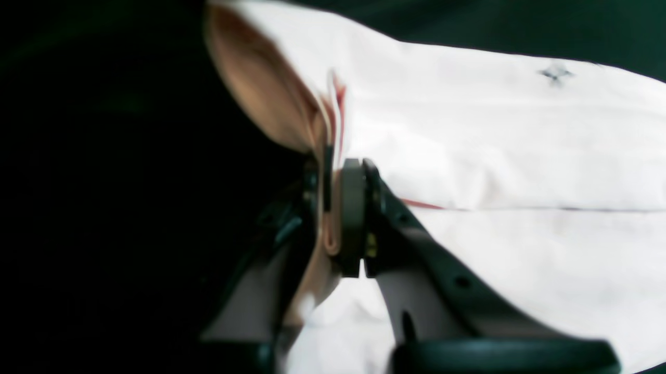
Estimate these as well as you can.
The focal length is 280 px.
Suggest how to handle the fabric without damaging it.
Grip it gently and avoid pulling hard.
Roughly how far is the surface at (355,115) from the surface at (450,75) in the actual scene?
It's about 3 in.
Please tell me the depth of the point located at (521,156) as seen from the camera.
It's 7 in away.
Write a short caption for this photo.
A black gripper holds a fold of pale cloth against a dark background.
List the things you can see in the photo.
There is pale fabric, a black gripper and a dark background.
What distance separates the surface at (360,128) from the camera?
Around 6 in.
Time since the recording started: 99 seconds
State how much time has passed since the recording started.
99 seconds have passed since the recording started.
